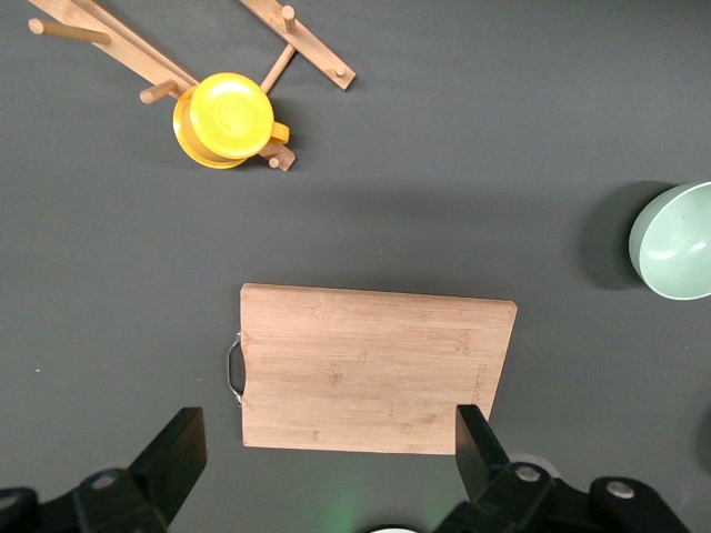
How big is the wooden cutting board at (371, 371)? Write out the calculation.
Physical span ≈ 32.4 cm
Edge pixels: (246, 364), (497, 380)
Span in the image = √((497 - 246)² + (380 - 364)²) = 252 px
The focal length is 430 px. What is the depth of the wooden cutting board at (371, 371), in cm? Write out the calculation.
Depth = focal length × physical span / span in the image = 430 × 32.4 / 252 = 55.3 cm
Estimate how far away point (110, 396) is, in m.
0.564
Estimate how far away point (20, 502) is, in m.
0.097
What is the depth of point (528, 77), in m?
0.439
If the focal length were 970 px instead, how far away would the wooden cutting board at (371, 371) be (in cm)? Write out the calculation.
Depth = focal length × physical span / span in the image = 970 × 32.4 / 252 = 124.7 cm
